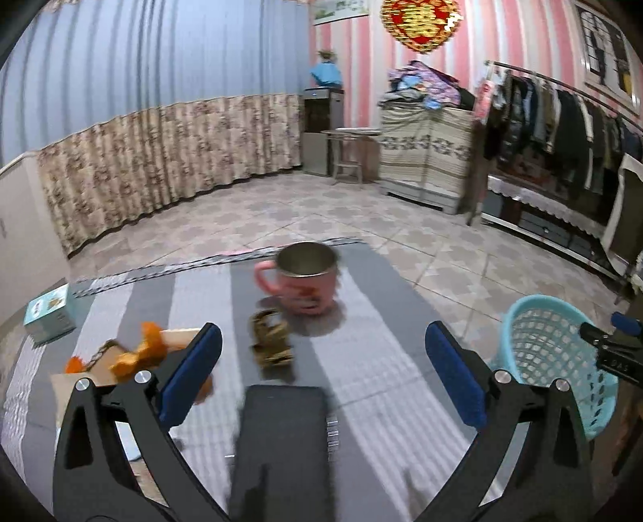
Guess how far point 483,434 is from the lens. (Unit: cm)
4.2cm
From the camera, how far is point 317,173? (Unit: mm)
2732mm
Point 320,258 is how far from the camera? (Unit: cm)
30.3cm
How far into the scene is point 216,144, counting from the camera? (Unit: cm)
209.6cm
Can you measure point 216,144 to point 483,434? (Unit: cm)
260.0cm
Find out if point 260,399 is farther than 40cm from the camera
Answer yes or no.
no
